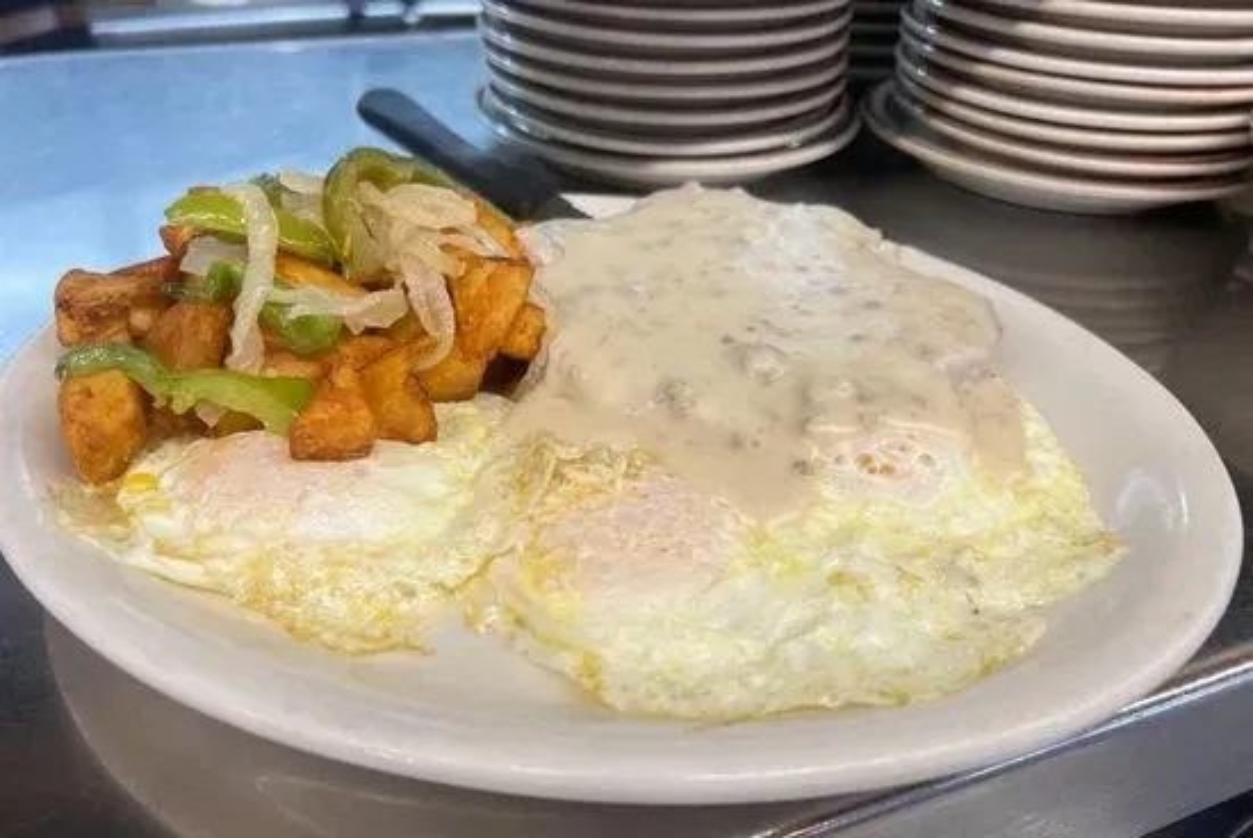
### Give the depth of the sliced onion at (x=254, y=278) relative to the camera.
About 57.4 centimetres

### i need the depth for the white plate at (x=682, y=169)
About 78.8 centimetres

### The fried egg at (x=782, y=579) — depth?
About 54.0 centimetres

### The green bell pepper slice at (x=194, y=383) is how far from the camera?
About 56.0 centimetres

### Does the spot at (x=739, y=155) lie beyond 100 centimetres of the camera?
Nope

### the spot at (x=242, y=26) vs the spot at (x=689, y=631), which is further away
The spot at (x=242, y=26)

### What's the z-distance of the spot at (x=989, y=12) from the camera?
About 78.2 centimetres

